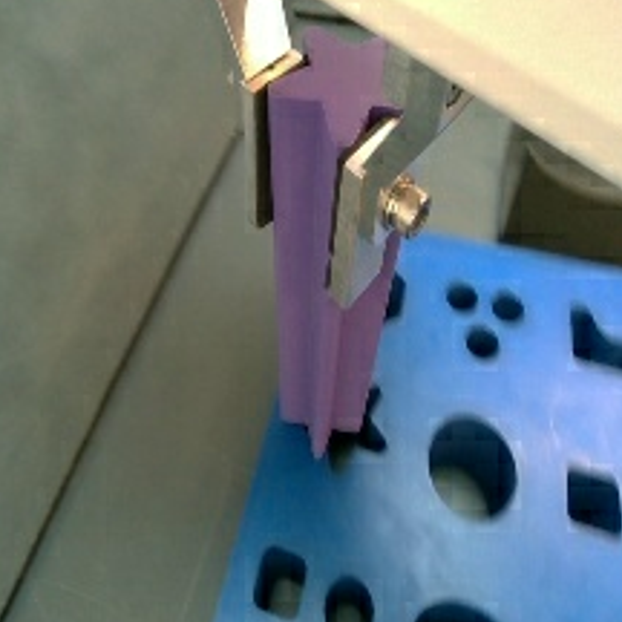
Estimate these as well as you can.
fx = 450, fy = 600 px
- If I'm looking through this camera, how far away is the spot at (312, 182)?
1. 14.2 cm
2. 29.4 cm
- 1
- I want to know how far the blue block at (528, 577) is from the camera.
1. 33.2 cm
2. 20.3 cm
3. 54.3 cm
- 2
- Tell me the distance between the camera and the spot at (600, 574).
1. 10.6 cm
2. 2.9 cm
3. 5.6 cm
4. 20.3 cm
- 4
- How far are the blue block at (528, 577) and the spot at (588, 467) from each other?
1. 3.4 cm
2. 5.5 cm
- 2
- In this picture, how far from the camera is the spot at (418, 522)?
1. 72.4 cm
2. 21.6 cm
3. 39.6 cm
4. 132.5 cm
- 2
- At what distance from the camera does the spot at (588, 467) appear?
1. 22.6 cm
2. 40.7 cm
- 1
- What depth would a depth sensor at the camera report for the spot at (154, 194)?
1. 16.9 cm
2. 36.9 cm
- 2
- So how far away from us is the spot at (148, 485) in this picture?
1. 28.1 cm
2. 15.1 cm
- 1
